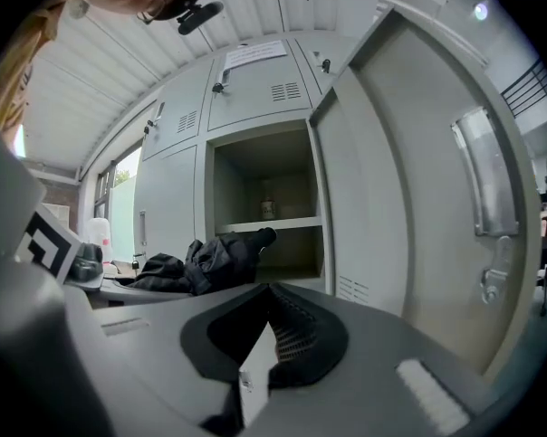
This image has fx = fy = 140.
1. For this image, determine the depth of the spot at (x=284, y=213). [mm]
About 641 mm
2. quick q: the spot at (x=158, y=175) farther from cam than the spot at (x=345, y=253)?
Yes
3. How far is it from the spot at (x=345, y=253) over to the spot at (x=386, y=246), in mm?
About 86 mm
4. How much distance separates the camera from the spot at (x=152, y=176), in mm?
About 318 mm
5. Compare the depth of the spot at (x=240, y=185) and the spot at (x=372, y=270). Which is farther?
The spot at (x=240, y=185)
6. Find the distance between the spot at (x=372, y=270) and the spot at (x=240, y=185). [mm]
About 534 mm
